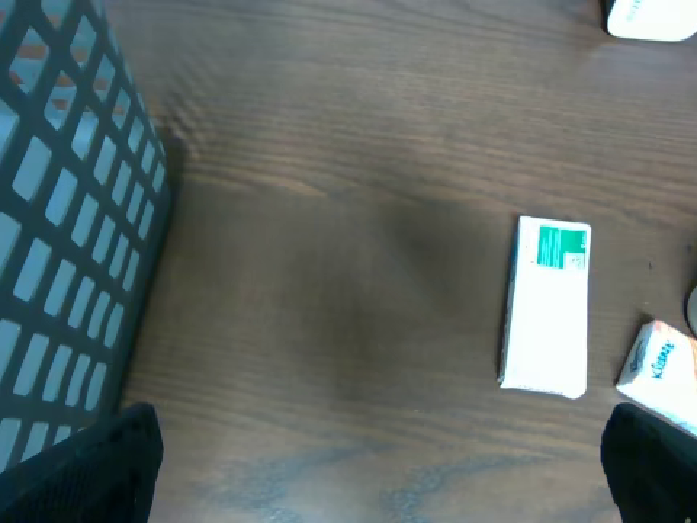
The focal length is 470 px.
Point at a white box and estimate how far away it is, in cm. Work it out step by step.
Pixel: (543, 362)
Edges: (508, 303), (586, 311)
Size in pixels = √((586 − 508)² + (311 − 303)²) = 78 px
True size ≈ 5.1 cm
Depth = focal length × true size / size in pixels = 470 × 5.1 / 78 = 30.7 cm
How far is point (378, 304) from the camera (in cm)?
34.2
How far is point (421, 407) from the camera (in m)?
0.315
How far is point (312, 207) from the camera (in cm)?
37.2
